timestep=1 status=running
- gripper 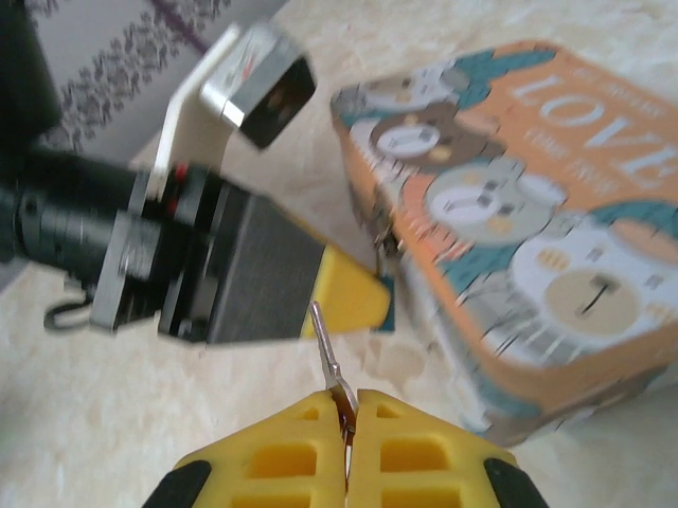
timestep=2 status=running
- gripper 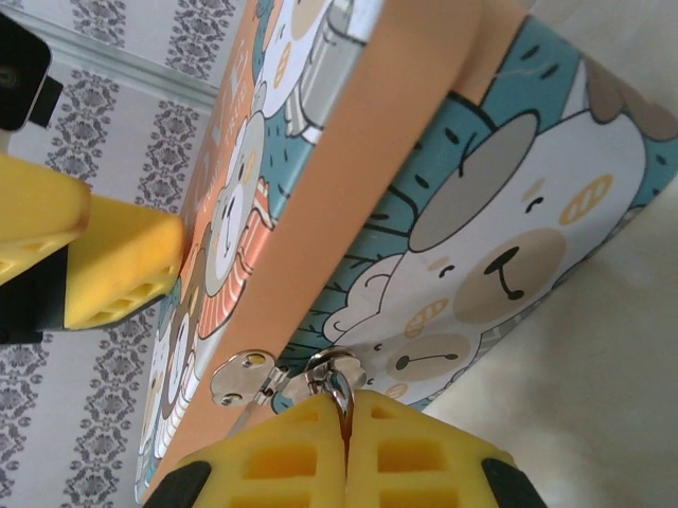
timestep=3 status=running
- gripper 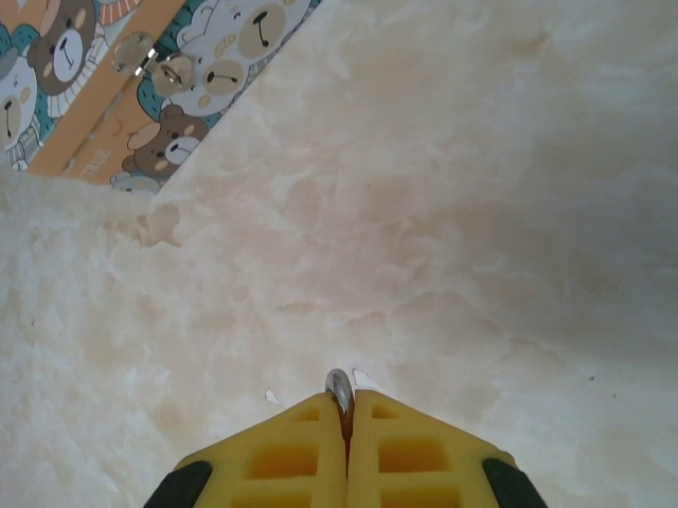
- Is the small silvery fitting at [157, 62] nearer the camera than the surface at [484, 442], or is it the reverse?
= surface at [484, 442]
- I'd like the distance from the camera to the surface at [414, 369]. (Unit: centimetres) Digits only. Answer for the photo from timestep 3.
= 17.4
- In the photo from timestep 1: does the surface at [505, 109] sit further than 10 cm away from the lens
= yes
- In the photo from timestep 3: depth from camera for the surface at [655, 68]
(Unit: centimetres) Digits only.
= 14.2
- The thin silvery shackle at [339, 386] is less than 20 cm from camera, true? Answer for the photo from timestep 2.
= yes
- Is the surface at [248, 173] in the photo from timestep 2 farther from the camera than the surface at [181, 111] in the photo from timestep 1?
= no
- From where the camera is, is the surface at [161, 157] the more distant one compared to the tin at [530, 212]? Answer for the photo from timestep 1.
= yes
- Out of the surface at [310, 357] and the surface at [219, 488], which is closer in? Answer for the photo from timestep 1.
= surface at [219, 488]
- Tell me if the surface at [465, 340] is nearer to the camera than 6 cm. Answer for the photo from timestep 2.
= no
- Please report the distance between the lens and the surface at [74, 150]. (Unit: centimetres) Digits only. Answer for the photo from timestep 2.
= 66.1
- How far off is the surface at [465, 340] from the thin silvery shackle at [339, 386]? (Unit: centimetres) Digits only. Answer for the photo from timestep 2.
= 3.8
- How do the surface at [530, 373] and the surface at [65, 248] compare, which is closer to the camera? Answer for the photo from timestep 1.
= surface at [530, 373]
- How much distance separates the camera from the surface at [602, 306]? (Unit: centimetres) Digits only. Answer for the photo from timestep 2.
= 8.9
